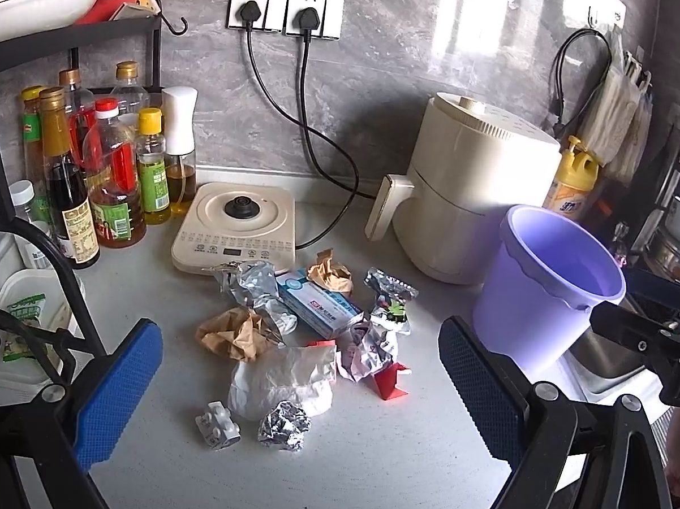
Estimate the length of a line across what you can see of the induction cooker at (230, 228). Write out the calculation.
Physical size: about 17.3 cm
Edge pixels: (180, 228), (295, 228)
Size in pixels = 295 - 180 = 115 px
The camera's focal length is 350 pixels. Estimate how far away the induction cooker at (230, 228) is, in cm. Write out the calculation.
Distance = focal length * physical size / size in pixels = 350 * 17.3 / 115 = 52.7 cm
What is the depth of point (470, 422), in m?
0.310
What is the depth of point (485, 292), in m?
0.411
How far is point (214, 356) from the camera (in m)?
0.357
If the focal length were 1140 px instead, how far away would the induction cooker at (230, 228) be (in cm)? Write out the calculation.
Distance = focal length * physical size / size in pixels = 1140 * 17.3 / 115 = 171.5 cm
